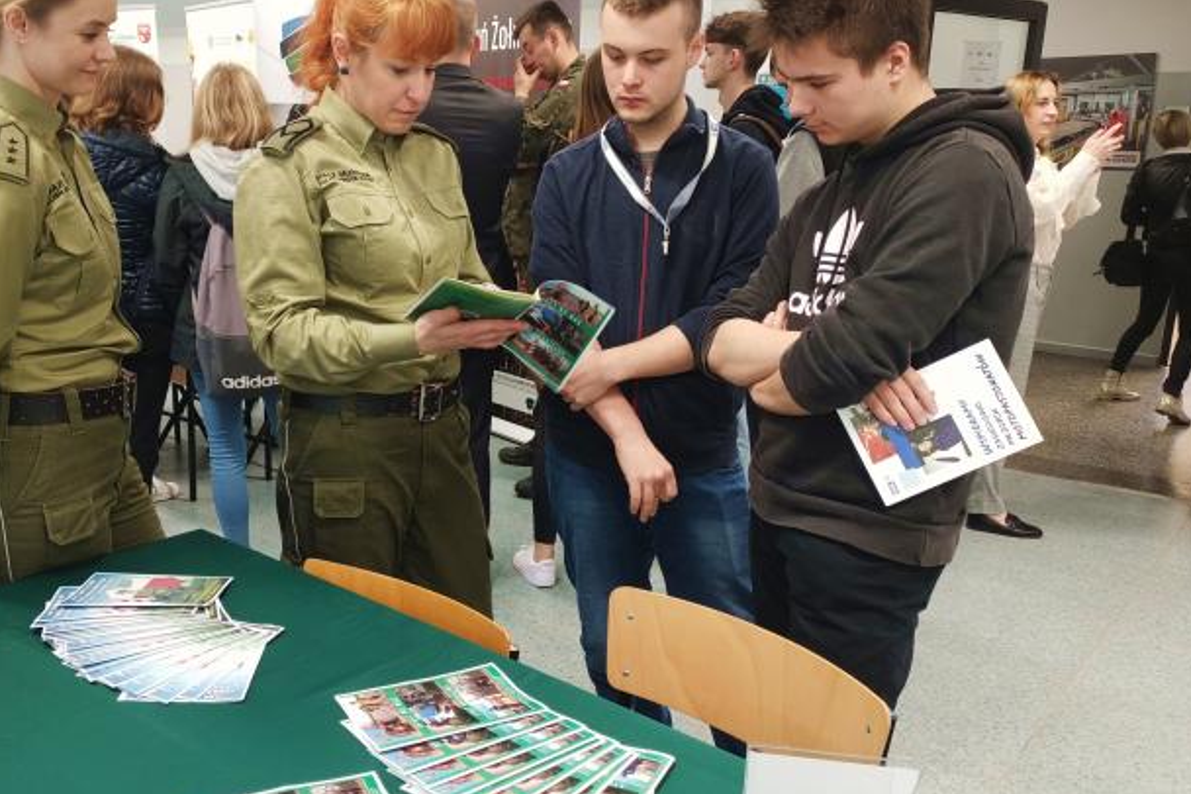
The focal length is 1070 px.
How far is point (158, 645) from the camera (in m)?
1.46
